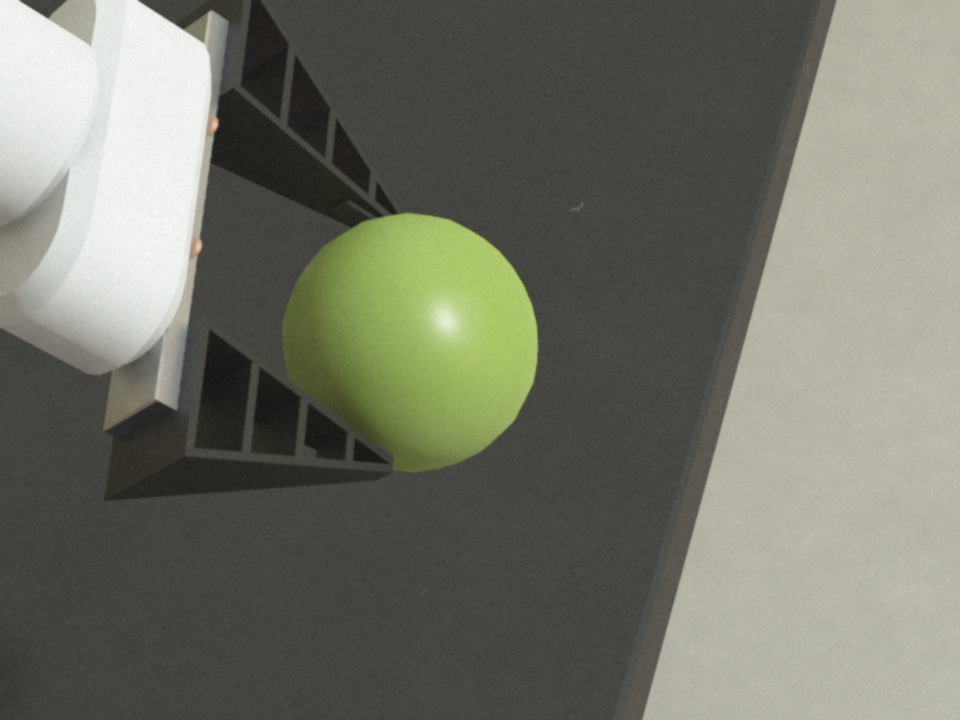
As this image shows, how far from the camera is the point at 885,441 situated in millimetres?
1694

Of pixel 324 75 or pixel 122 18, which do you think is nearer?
pixel 122 18

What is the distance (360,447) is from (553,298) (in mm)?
295

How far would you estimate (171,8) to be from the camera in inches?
39.96

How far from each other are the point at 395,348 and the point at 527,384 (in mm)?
39

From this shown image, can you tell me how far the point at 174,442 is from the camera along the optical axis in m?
0.528

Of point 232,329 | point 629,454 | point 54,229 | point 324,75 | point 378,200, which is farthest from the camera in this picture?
point 324,75

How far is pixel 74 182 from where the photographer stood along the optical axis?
527 mm

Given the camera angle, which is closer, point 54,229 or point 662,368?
point 54,229

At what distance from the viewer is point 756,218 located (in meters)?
0.886

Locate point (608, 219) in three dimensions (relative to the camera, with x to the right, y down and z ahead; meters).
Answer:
(0.045, -0.049, 0.893)

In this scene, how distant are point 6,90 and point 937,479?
1223mm

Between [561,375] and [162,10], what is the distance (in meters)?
0.275

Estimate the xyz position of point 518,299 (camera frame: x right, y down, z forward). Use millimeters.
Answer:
(9, -14, 594)

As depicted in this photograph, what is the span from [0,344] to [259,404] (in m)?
0.335

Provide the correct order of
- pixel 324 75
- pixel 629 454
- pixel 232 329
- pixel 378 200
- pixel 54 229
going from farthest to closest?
pixel 324 75
pixel 232 329
pixel 629 454
pixel 378 200
pixel 54 229

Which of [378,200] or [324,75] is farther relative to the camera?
[324,75]

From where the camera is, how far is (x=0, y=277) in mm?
531

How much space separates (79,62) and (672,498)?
1.043ft

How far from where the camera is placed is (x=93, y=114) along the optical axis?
532 millimetres

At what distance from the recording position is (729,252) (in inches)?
34.40

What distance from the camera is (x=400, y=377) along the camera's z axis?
1.883 feet

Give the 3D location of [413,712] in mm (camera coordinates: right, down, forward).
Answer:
(-20, 103, 743)
